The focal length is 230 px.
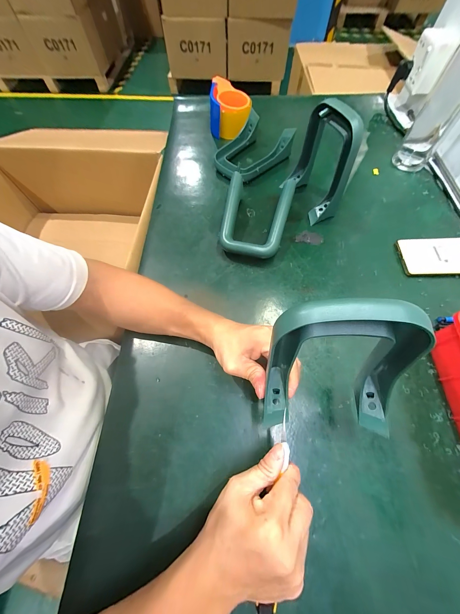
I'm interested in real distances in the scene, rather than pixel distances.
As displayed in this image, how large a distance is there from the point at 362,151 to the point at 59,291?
69.5 cm

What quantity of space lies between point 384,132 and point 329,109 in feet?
1.20

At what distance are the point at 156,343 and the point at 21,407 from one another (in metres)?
0.16

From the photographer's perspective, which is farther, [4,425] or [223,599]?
[4,425]

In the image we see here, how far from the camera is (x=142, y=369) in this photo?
332 mm

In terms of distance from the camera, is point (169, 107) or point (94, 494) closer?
point (94, 494)

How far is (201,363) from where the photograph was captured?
33.5 centimetres

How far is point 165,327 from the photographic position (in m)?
0.32

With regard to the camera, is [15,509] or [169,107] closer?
[15,509]

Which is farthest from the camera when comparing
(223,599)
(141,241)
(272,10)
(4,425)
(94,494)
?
(272,10)

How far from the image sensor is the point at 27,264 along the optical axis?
23.9 cm

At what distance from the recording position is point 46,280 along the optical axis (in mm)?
257

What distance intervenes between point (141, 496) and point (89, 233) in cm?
71.1

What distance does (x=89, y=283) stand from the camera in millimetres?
303

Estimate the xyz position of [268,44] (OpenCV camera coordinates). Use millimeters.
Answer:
(297, -2017, 1752)

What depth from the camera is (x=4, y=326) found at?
0.22m

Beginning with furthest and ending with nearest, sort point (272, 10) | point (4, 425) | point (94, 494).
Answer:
point (272, 10) > point (94, 494) > point (4, 425)

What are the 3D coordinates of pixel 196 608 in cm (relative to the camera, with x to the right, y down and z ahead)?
(-2.6, 23.6, 17.9)

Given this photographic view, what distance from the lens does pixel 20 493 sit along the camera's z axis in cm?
20.8

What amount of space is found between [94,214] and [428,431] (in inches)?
37.11

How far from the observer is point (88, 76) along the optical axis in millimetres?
1815

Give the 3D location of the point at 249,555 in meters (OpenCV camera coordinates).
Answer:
(0.015, 0.196, 0.180)

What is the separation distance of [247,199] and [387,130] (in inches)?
17.27
